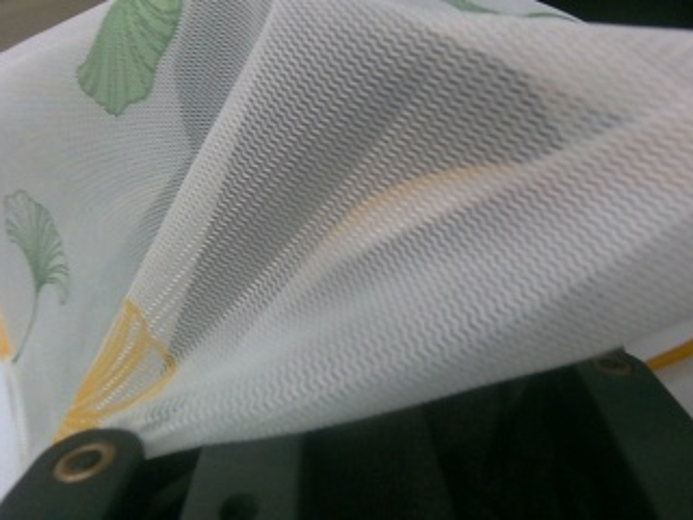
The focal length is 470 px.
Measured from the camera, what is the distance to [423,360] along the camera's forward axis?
0.06m

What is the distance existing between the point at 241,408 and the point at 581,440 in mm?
51

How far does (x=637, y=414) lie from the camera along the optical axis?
6.5cm

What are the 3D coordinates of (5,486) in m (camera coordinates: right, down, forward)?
(-0.182, 0.121, 0.256)

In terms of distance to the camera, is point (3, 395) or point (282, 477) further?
point (3, 395)

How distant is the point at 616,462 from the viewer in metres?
0.06

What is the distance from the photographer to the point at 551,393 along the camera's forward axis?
0.258ft

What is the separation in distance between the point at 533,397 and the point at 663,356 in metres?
0.27

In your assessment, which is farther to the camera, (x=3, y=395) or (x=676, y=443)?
(x=3, y=395)

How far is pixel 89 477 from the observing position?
0.06m

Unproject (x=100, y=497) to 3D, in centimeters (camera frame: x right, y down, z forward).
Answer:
(-2.8, 2.7, 5.4)

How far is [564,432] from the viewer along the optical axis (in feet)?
0.24

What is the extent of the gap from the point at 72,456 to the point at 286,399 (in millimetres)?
28

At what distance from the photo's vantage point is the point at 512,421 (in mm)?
81

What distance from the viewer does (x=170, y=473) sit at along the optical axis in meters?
0.07

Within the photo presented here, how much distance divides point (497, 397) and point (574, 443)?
0.01 meters

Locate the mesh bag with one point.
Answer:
(425,204)
